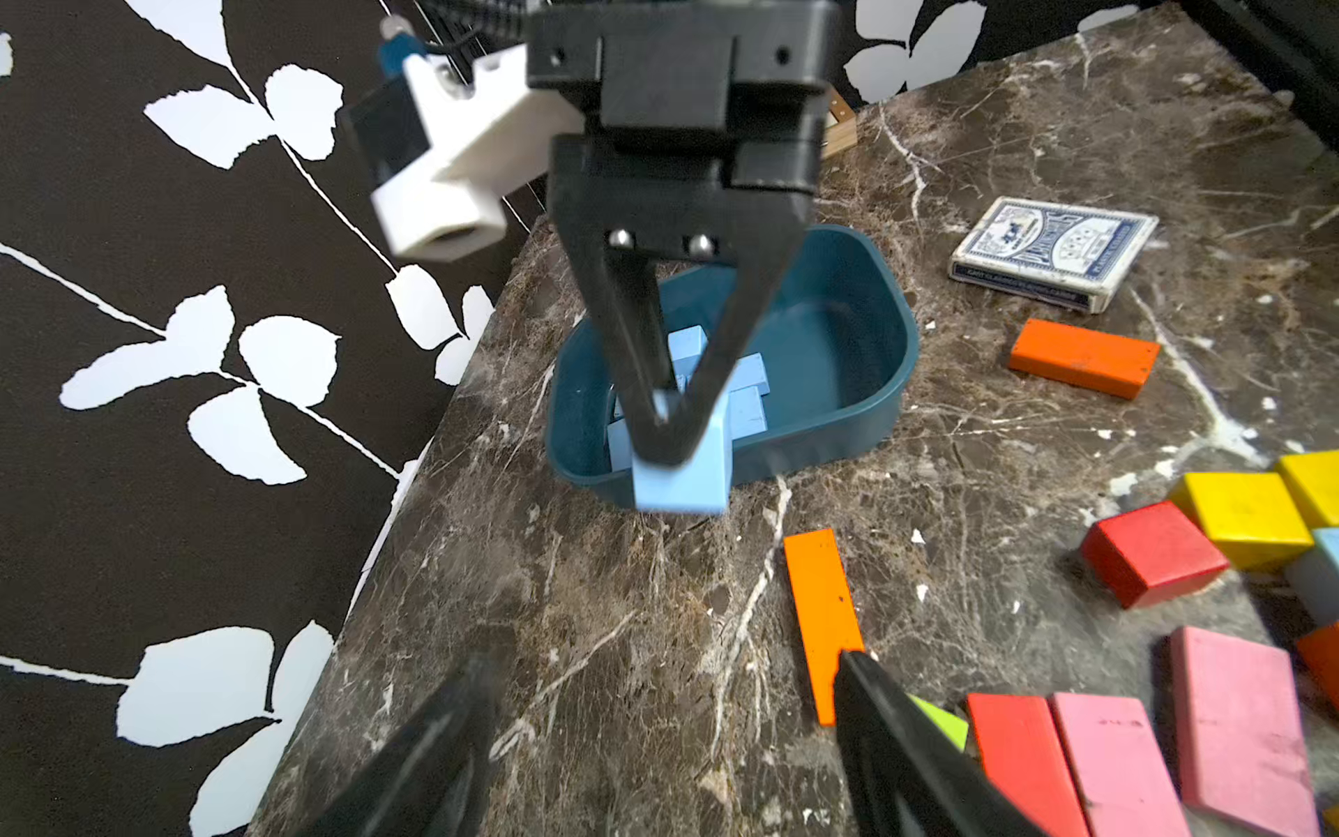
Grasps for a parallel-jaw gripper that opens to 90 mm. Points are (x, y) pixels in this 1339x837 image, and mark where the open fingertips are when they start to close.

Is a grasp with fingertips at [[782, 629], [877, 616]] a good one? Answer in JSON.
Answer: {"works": true}

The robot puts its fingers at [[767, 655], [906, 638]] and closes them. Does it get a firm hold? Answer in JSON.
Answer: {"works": true}

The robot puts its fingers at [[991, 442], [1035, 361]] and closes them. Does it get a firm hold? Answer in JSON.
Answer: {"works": false, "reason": "finger_hits_object"}

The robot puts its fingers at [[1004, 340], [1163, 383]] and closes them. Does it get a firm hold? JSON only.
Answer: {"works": true}

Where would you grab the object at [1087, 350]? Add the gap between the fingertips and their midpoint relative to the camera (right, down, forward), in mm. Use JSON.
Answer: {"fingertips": [[999, 335], [1170, 397]], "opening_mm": 85, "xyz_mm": [247, -23, 277]}

